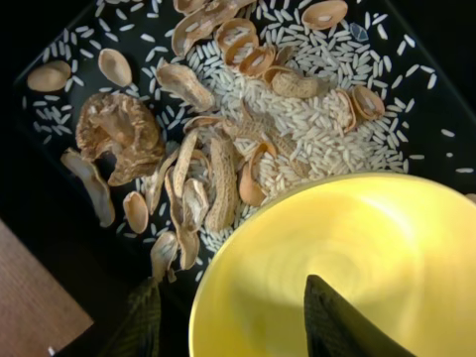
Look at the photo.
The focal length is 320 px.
Question: how far the yellow bowl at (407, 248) from gripper fingers
Give it in m. Just the number.
Answer: 0.094

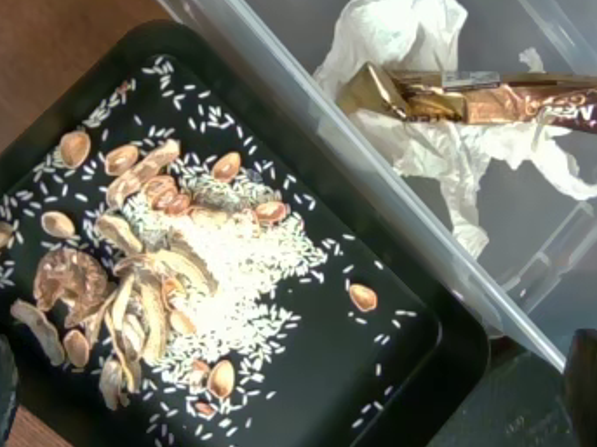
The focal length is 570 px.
Question: how far the white napkin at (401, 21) from gripper fingers
Give it in m. Just the number.
Answer: 0.270

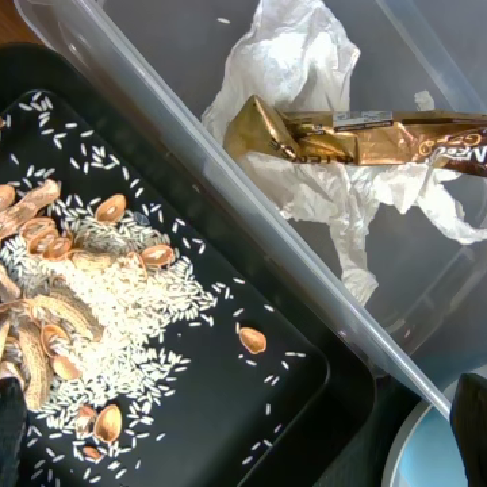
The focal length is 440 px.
Question: how far the black tray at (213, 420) from gripper fingers
Give it in m. Just the number.
Answer: 0.192

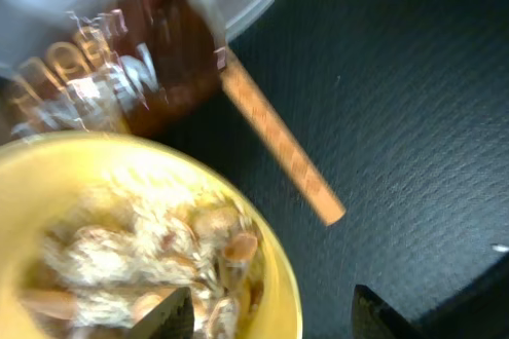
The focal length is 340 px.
Question: how far the yellow bowl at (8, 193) from gripper fingers
Give it in m. Just the number.
Answer: 0.093

